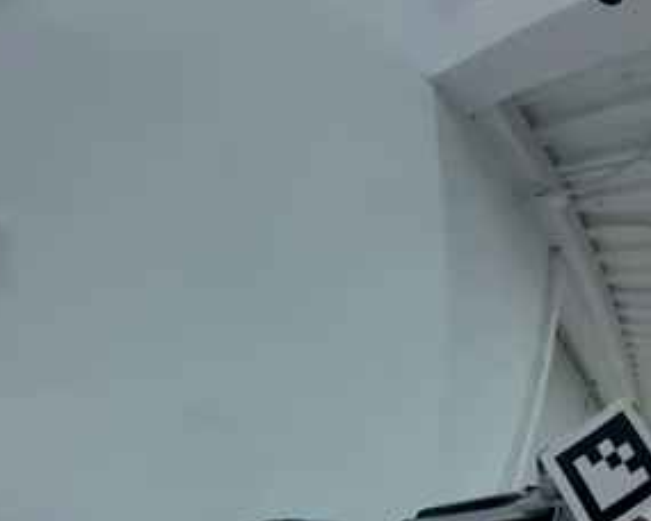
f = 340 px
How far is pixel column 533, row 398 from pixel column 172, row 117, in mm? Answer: About 1760 mm.
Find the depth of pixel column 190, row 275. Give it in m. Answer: The camera is 0.636 m from pixel column 190, row 275.
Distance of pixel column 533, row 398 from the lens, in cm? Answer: Depth: 143.0 cm.
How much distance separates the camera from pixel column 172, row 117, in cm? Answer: Maybe 67.6 cm.
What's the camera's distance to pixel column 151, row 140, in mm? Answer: Roughly 643 mm from the viewpoint.
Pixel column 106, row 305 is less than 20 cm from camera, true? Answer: no
